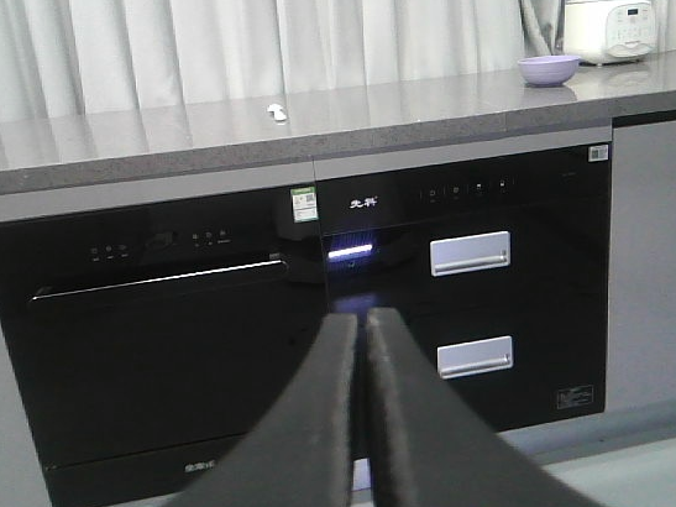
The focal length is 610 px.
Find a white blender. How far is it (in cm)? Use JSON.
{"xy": [608, 12], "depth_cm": 157.6}
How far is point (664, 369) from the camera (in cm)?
139.7
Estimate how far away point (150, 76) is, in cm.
162.2
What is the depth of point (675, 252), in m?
1.306
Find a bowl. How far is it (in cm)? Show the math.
Location: (550, 69)
Endpoints: (521, 72), (576, 69)
Apparent span = √((576 − 521)² + (72 − 69)²) = 55 px
True span ≈ 12.0 cm
Depth = focal length × true span / apparent span = 610 × 12.0 / 55 = 133.1 cm
